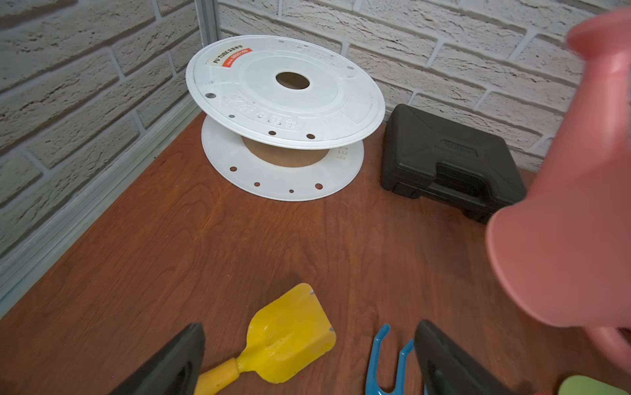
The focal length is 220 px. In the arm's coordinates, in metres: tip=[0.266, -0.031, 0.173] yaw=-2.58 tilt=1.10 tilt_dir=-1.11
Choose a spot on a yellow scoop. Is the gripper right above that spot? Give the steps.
Yellow scoop: at (286, 328)
Going straight down, the gripper lands at: (278, 354)
Error right in the picture ≈ 0.005 m
Error up in the picture ≈ 0.022 m
Picture right, in the arm's axes = (cos(yaw), sin(yaw)) = (cos(-2.58), sin(-2.58)) = (-0.846, -0.533)
Picture up, in the arm's axes = (-sin(yaw), cos(yaw)) = (0.533, -0.846)
Move = error right · picture right + error up · picture up = 0.005 · (-0.846, -0.533) + 0.022 · (0.533, -0.846) = (0.007, -0.021) m
New position = tip + move = (0.266, -0.031) + (0.007, -0.021) = (0.273, -0.052) m
Length of the move = √(0.007² + (-0.021)²) = 0.022 m
Lined up (within 0.02 m)? 0.022 ≥ 0.02, so no
